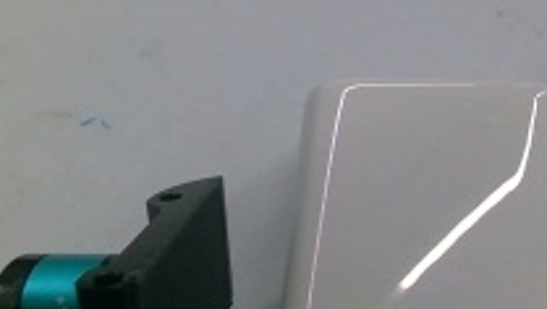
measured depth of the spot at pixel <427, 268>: 7 cm
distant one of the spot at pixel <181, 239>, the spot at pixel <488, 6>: the spot at pixel <488, 6>
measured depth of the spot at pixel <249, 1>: 15 cm
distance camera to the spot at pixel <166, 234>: 8 cm
